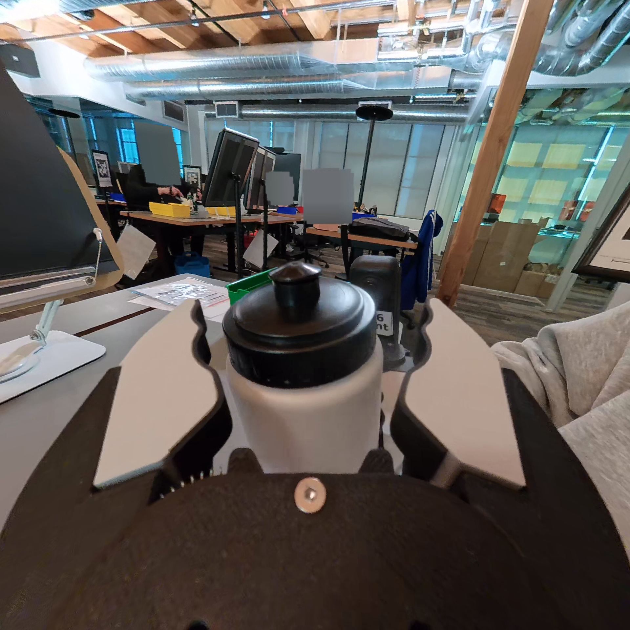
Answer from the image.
Out of the spot at (51, 211) and the spot at (615, 103), closest to the camera is the spot at (51, 211).
Between the spot at (608, 376) and the spot at (475, 193), the nearer to the camera turns out to be the spot at (608, 376).
Measured from the camera, the spot at (610, 276) is 59 cm away.
By my estimate, the spot at (18, 164) is 36 cm from the camera.
In camera coordinates, the spot at (106, 385) has a depth of 8 cm.
As the crow flies, the spot at (615, 103) to the spot at (608, 376) is 599 cm.
